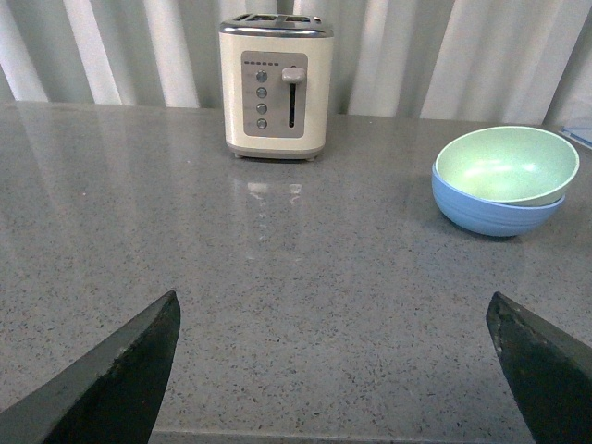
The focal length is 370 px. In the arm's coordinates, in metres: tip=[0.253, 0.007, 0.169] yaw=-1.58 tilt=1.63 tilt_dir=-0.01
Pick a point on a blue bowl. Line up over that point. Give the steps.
Blue bowl: at (482, 216)
Going straight down, the gripper lands: below the picture
Error right in the picture ≈ 0.174 m
Error up in the picture ≈ 0.241 m
Picture right, in the arm's axes = (cos(yaw), sin(yaw)) = (cos(-1.58), sin(-1.58)) = (-0.009, -1.000)
Picture up, in the arm's axes = (-sin(yaw), cos(yaw)) = (1.000, -0.009)
Move = error right · picture right + error up · picture up = 0.174 · (-0.009, -1.000) + 0.241 · (1.000, -0.009) = (0.239, -0.176) m
New position = tip + move = (0.253, 0.007) + (0.239, -0.176) = (0.492, -0.169) m
Distance to move = √(0.239² + (-0.176)²) = 0.297 m
Already lined up (within 0.02 m)? 0.297 ≥ 0.02, so no
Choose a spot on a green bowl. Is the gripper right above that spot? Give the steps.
Green bowl: at (514, 166)
Going straight down, the gripper lands: below the picture
Error right in the picture ≈ 0.246 m
Error up in the picture ≈ 0.329 m
Picture right, in the arm's axes = (cos(yaw), sin(yaw)) = (cos(-1.58), sin(-1.58)) = (-0.009, -1.000)
Picture up, in the arm's axes = (-sin(yaw), cos(yaw)) = (1.000, -0.009)
Move = error right · picture right + error up · picture up = 0.246 · (-0.009, -1.000) + 0.329 · (1.000, -0.009) = (0.327, -0.249) m
New position = tip + move = (0.253, 0.007) + (0.327, -0.249) = (0.580, -0.242) m
Distance to move = √(0.327² + (-0.249)²) = 0.411 m
Lined up (within 0.02 m)? 0.411 ≥ 0.02, so no
